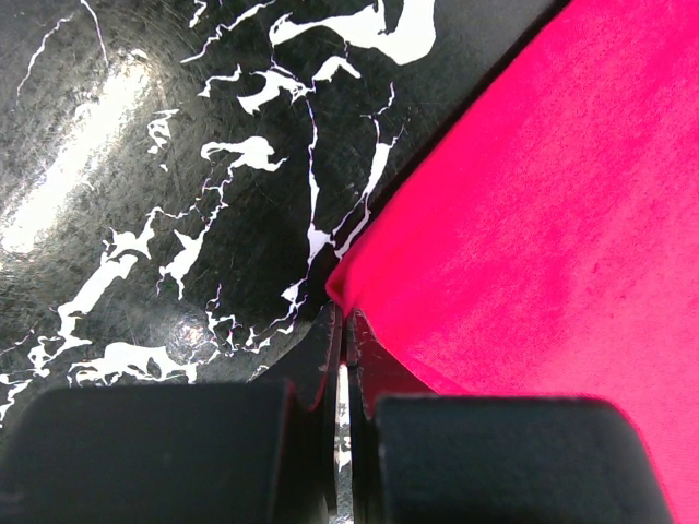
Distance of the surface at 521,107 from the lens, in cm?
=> 14.1 cm
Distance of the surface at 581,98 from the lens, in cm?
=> 14.6 cm
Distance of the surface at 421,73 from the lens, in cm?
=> 13.1 cm
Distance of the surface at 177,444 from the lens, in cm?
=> 3.1 cm
